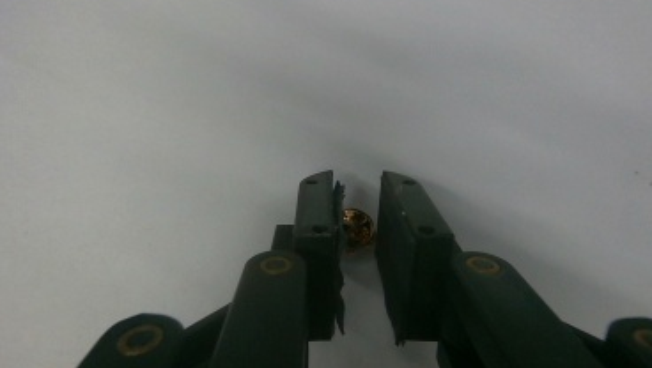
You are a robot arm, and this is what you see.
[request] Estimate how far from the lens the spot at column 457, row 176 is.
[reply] 12 cm
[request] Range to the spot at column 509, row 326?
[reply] 6 cm
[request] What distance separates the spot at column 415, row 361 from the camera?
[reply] 11 cm
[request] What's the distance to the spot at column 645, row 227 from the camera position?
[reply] 12 cm
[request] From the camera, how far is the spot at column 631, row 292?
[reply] 11 cm
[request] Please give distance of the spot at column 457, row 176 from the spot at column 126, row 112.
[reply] 11 cm
